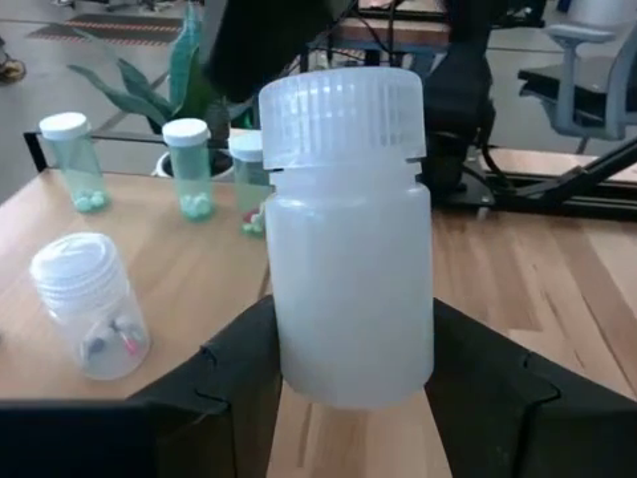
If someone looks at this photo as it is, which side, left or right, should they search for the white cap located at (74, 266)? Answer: left
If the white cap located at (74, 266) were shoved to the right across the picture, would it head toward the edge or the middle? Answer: the middle
